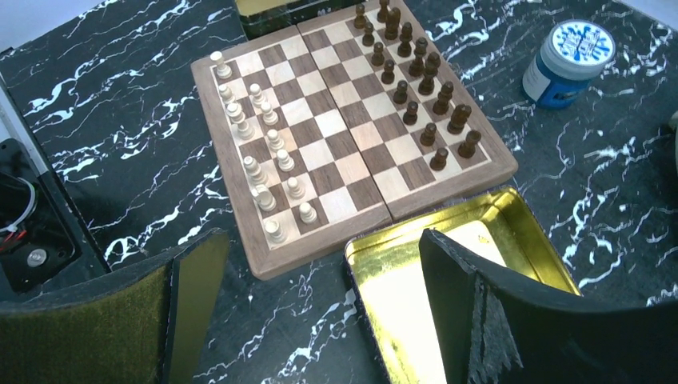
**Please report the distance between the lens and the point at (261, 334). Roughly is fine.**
~13 inches

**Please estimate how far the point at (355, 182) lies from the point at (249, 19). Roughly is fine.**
~10 inches

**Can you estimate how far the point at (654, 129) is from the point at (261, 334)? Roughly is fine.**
~19 inches

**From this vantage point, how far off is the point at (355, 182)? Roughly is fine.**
~14 inches

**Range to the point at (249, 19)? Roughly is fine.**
~16 inches

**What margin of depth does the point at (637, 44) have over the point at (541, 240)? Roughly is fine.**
~5 inches

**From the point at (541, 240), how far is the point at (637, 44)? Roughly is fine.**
~13 inches

